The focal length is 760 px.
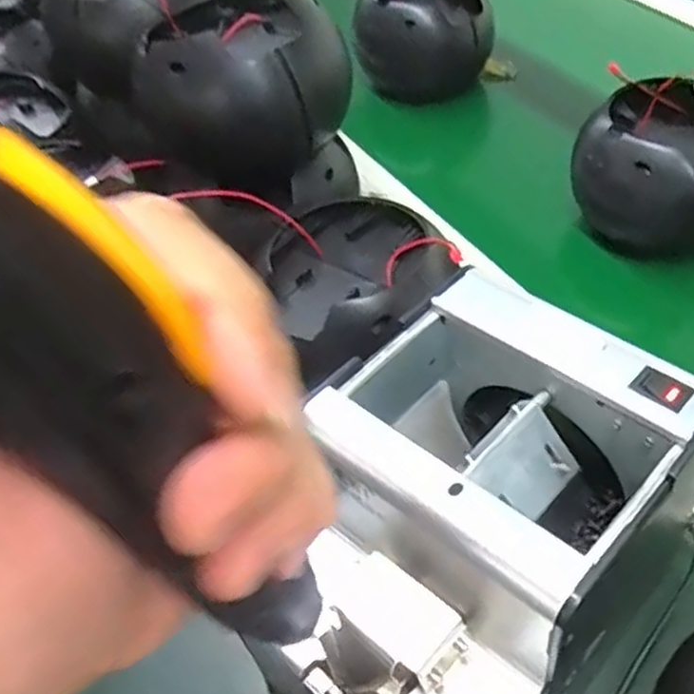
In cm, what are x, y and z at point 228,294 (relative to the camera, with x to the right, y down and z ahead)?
(-2.2, -1.0, 14.9)

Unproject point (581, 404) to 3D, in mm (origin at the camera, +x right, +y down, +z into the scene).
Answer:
(95, 23, 297)

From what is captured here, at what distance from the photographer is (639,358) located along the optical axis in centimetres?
28.3

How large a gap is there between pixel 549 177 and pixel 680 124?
0.287 m

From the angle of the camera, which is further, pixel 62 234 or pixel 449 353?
pixel 449 353

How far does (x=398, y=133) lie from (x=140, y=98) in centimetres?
34.6

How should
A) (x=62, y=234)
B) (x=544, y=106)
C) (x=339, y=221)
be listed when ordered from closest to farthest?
(x=62, y=234) < (x=339, y=221) < (x=544, y=106)

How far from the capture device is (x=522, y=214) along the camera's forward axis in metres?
0.846

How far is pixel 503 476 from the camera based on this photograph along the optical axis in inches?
11.03

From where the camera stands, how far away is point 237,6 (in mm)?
513

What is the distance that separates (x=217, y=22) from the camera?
1.695ft

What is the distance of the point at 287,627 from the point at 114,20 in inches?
19.69

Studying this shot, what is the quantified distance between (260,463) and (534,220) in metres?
0.746

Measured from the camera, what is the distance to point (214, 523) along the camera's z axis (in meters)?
0.153

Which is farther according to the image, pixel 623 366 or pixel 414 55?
pixel 414 55

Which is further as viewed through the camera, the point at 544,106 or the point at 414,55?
the point at 544,106

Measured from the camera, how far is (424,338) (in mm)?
323

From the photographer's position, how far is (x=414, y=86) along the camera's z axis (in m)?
0.738

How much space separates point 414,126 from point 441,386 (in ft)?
1.663

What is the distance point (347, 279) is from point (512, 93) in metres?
0.424

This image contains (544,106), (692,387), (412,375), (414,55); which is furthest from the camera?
(544,106)

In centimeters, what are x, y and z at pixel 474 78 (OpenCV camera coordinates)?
(12.7, -26.3, 75.0)

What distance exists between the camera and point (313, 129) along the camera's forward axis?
497 mm
